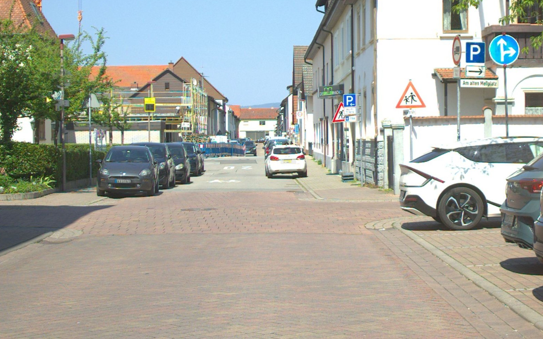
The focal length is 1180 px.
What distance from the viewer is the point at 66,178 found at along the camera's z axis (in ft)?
117

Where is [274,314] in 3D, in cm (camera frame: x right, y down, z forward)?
(3, 125, 1027)

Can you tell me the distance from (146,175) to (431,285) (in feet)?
73.5

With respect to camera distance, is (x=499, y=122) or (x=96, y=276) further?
(x=499, y=122)

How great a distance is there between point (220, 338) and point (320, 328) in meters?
1.00

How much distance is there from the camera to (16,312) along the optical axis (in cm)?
1079

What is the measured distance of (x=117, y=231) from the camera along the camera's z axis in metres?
20.9

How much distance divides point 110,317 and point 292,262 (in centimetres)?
495

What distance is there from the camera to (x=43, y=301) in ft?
37.7

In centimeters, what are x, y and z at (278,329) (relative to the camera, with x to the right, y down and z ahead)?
(6, 128, 952)

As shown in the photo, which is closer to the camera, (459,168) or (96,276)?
(96,276)

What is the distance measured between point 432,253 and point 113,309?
6.73m

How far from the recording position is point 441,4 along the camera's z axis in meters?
35.3

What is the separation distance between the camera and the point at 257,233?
1951 centimetres

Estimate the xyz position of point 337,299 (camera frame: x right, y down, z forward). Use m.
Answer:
(0.63, 1.24, 11.35)

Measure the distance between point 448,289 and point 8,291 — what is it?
4.61 m

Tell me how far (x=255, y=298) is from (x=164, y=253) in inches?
204

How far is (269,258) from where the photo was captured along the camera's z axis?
609 inches

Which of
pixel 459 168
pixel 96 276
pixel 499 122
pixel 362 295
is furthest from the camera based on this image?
pixel 499 122

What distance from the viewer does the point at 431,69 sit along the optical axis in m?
35.4

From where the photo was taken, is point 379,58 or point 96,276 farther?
point 379,58

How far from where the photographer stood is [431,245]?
17.5 m

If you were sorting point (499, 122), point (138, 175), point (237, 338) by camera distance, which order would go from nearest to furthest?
point (237, 338), point (499, 122), point (138, 175)
